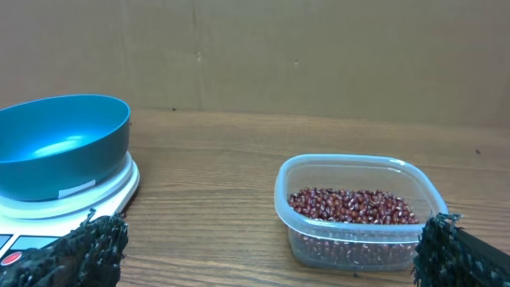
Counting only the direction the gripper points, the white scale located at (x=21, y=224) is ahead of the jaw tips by 0.16 m.
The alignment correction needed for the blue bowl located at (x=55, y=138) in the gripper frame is 0.30 m left and 0.11 m down.
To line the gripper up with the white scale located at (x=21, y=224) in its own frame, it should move 0.26 m left and 0.15 m down.
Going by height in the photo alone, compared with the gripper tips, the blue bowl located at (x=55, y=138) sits higher.
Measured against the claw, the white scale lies left.
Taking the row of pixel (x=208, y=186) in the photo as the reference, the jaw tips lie below it.
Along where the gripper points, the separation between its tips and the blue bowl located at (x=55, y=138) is 0.28 m.
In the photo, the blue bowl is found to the left of the gripper.
